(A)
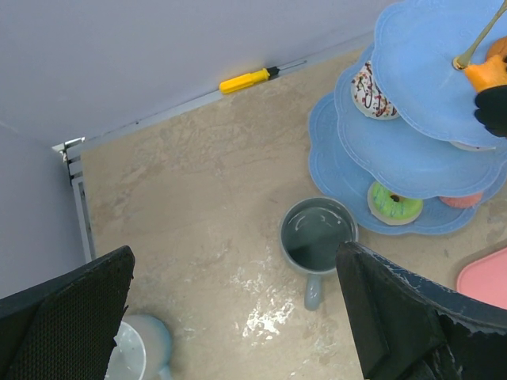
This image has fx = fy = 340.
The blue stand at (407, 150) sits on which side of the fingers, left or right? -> Right.
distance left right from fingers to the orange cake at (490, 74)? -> Right: 14.7cm.
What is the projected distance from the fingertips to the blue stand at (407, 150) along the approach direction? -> 20.3cm.
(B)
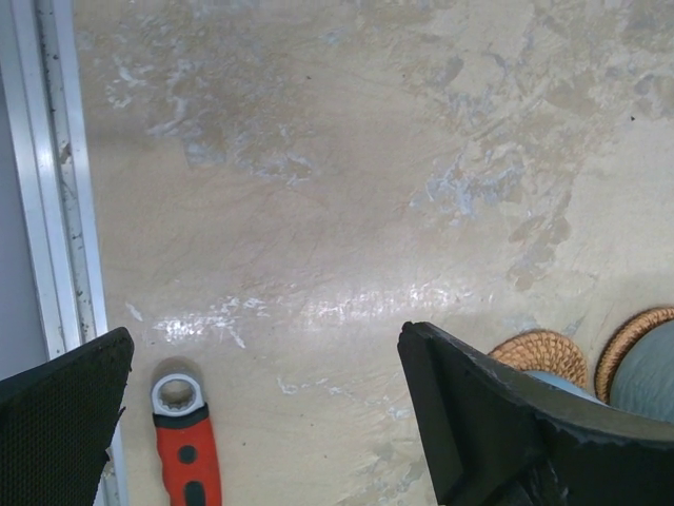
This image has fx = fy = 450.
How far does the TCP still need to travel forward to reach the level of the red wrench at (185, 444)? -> 2.2cm.
